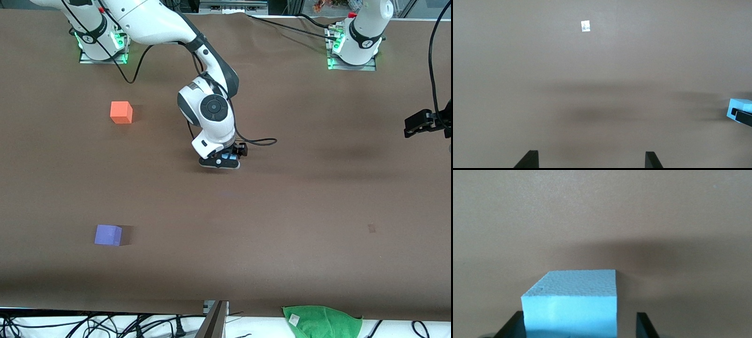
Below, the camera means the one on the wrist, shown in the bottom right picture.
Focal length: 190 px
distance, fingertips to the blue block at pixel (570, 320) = 2 inches
